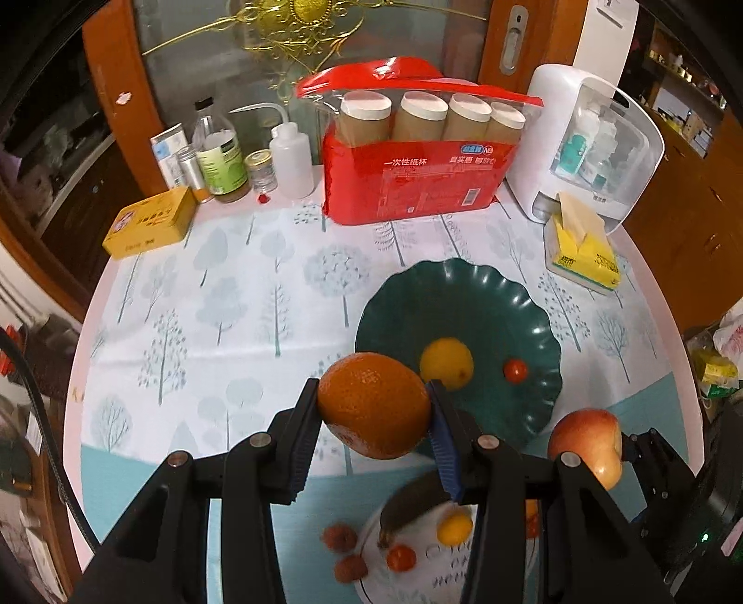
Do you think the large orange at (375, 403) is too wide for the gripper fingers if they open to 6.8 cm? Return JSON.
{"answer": false}
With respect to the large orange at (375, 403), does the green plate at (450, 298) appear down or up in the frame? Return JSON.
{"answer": "up"}
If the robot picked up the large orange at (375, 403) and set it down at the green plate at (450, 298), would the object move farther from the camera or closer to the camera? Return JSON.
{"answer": "farther"}
